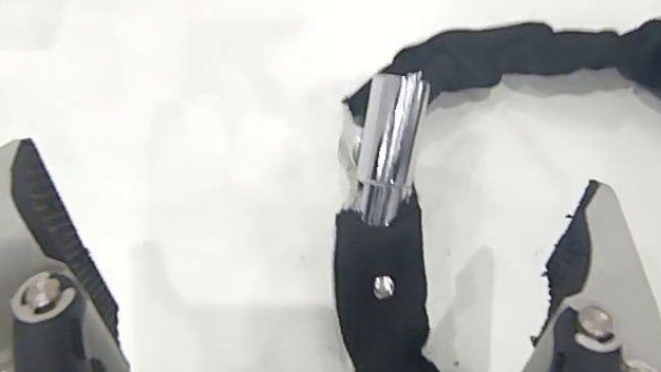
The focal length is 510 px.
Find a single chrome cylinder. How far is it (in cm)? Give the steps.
Position in the image: (388, 148)
Edge pixels: (374, 225), (402, 76)
Apparent size = sqrt((402 - 374)**2 + (225 - 76)**2) = 152 px
Real size ~ 4.6 cm
Depth = focal length * real size / apparent size = 510 * 4.6 / 152 = 15.4 cm
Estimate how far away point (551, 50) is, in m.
0.192
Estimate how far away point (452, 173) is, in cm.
19.1
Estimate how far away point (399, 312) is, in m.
0.151
